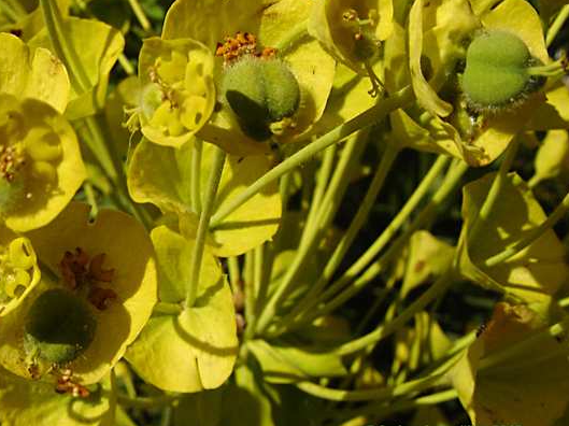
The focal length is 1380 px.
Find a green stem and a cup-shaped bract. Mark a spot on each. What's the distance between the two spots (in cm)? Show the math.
Green stem: pixel (316, 148), depth ≈ 9.5 cm
Cup-shaped bract: pixel (473, 62), depth ≈ 9.3 cm
Gap across the image ≈ 1.2 cm
Depth gap = 9.5 − 9.3 = 0.2 cm
Straight-line distance = √(gap across the image² + depth gap²) = √(1.2² + 0.2²) = 1.2 cm
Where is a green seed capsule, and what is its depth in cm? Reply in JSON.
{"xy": [260, 94], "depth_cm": 9.3}
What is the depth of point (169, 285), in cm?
11.0
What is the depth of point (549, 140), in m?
0.13
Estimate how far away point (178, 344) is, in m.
0.11
